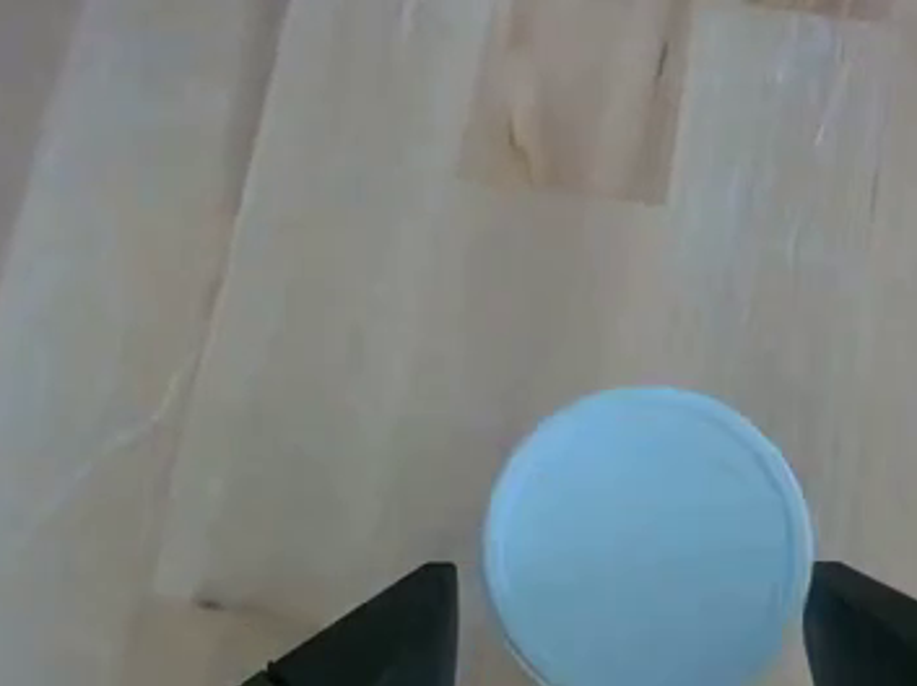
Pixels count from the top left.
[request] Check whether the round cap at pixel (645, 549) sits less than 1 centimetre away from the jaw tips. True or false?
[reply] False.
